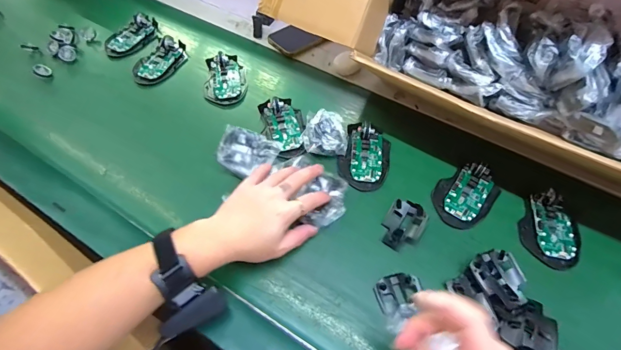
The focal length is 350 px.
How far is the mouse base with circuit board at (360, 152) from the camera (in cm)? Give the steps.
Edge pixels: (364, 121), (364, 191)
Actual size ≈ 10.4 cm
Size in pixels = 191 - 121 = 70 px
Depth = focal length × actual size / size in pixels = 350 × 10.4 / 70 = 52.0 cm
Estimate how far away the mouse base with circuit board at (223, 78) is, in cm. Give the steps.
Edge pixels: (222, 51), (222, 106)
Actual size ≈ 9.6 cm
Size in pixels = 106 - 51 = 55 px
Depth = focal length × actual size / size in pixels = 350 × 9.6 / 55 = 61.1 cm
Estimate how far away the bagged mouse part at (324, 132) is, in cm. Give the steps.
Edge pixels: (323, 108), (323, 155)
Actual size ≈ 7.2 cm
Size in pixels = 155 - 108 = 47 px
Depth = focal length × actual size / size in pixels = 350 × 7.2 / 47 = 53.6 cm
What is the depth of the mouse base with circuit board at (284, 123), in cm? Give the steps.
Edge pixels: (281, 98), (281, 157)
Actual size ≈ 9.3 cm
Size in pixels = 157 - 98 = 59 px
Depth = focal length × actual size / size in pixels = 350 × 9.3 / 59 = 55.2 cm
